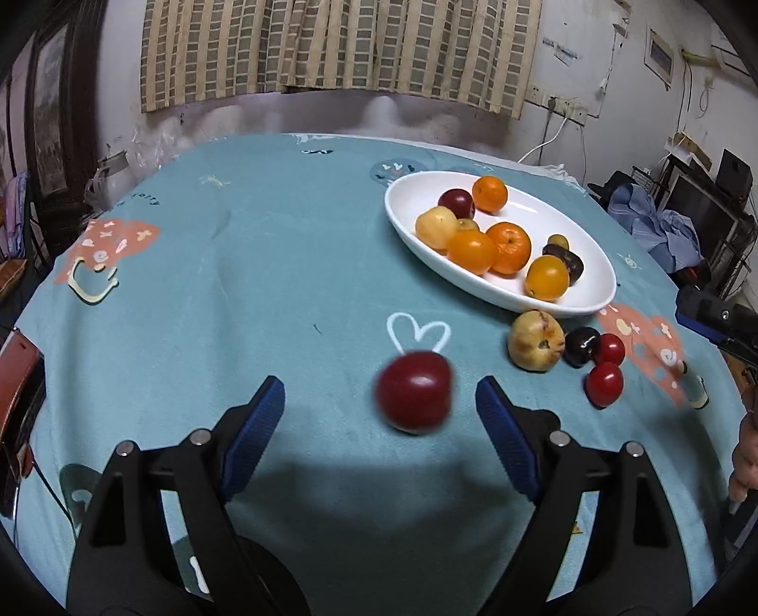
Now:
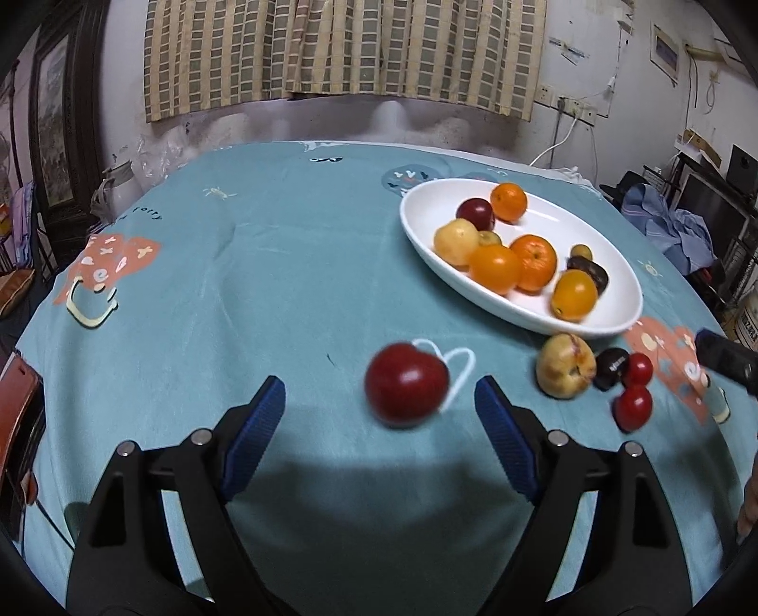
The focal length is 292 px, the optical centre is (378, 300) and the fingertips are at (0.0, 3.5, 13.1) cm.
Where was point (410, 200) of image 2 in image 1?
[395, 190]
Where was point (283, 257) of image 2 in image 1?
[276, 241]
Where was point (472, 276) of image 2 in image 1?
[450, 258]
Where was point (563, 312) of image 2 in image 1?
[535, 293]
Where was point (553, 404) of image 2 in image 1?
[524, 376]
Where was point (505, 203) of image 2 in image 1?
[486, 195]
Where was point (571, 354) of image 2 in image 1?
[539, 328]
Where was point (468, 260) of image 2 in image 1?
[447, 244]
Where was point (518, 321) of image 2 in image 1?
[491, 298]
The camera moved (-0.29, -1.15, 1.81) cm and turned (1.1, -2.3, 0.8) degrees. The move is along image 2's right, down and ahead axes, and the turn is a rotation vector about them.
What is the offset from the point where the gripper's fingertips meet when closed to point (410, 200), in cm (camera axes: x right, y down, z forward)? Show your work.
Match in image 1: (395, 190)
Lens distortion: small
Corrected for the turn = (395, 190) rotated by (-1.1, 2.3, -0.8) degrees = (405, 196)
Shift in x = 405 - 410 = -5 px, too small to triangulate
Depth ≈ 26.1 cm
Right of the camera ≈ 3.0 cm
Down from the camera ≈ -9.3 cm
From the fingertips = (right, down, depth) - fingertips = (3.0, -9.3, 26.1) - (0.0, 3.5, 13.1) = (3.0, -12.8, 13.0) cm
Would closing now pinch that exact spot? no
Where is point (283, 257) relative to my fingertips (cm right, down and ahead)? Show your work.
Match in image 1: (276, 241)
Lens distortion: small
Corrected for the turn = (276, 241) rotated by (-1.1, 2.3, -0.8) degrees = (289, 249)
Shift in y = 249 - 257 = -8 px, too small to triangulate
Depth ≈ 22.9 cm
Right of the camera ≈ -7.8 cm
Down from the camera ≈ -3.6 cm
From the fingertips = (right, down, depth) - fingertips = (-7.8, -3.6, 22.9) - (0.0, 3.5, 13.1) = (-7.8, -7.1, 9.8) cm
Would closing now pinch that exact spot? no
